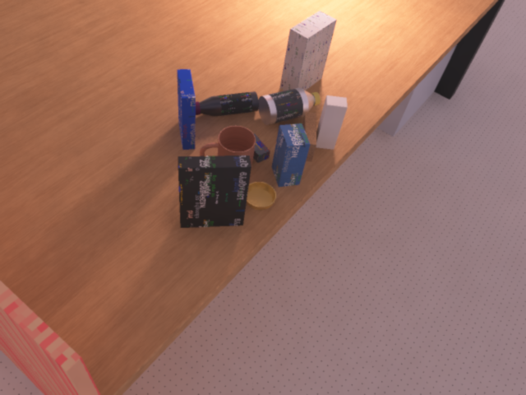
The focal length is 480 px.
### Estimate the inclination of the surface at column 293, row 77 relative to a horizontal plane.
90°

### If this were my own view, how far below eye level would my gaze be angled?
51°

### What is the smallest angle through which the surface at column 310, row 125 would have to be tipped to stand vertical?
89°

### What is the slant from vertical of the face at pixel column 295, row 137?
90°

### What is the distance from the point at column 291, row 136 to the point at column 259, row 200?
14.5 centimeters

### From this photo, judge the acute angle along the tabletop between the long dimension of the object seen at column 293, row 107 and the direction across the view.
25°

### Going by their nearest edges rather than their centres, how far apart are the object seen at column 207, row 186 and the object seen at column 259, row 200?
2.0 centimeters

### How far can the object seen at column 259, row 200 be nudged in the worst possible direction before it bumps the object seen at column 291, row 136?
2.2 centimeters

